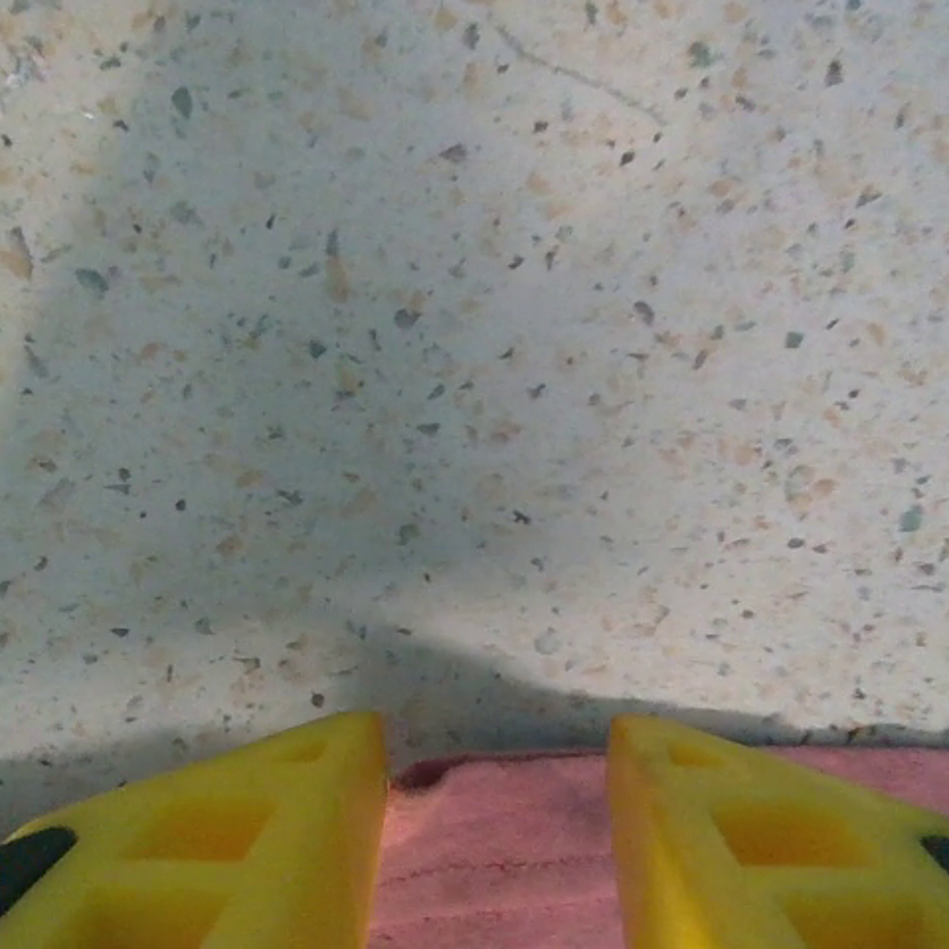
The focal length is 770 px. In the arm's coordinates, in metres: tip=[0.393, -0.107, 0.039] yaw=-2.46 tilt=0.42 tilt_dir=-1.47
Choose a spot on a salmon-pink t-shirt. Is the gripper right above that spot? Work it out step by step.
Salmon-pink t-shirt: at (505, 851)
Where the gripper would land: (456, 678)
Error right in the image ≈ 0.007 m
Error up in the image ≈ -0.026 m
Image right, in the arm's axes = (cos(yaw), sin(yaw)) = (cos(-2.46), sin(-2.46)) = (-0.777, -0.630)
Image up, in the arm's axes = (-sin(yaw), cos(yaw)) = (0.630, -0.777)
Move = error right × image right + error up × image up = 0.007 × (-0.777, -0.630) + (-0.026) × (0.630, -0.777) = (-0.022, 0.016) m
Goal = tip + move = (0.393, -0.107) + (-0.022, 0.016) = (0.371, -0.091) m
Length of the move = √((-0.022)² + 0.016²) = 0.027 m
Lined up (within 0.02 m)? 0.027 ≥ 0.02, so no
